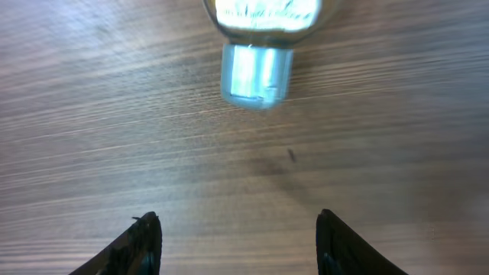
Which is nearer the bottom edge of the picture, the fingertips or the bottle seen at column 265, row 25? the fingertips
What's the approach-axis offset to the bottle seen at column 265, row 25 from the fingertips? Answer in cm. 3.3
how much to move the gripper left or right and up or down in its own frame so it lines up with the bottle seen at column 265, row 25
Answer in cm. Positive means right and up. 0.9, 6.9
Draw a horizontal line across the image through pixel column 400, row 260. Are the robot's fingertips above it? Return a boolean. true
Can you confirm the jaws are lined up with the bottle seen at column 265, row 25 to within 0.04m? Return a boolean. false
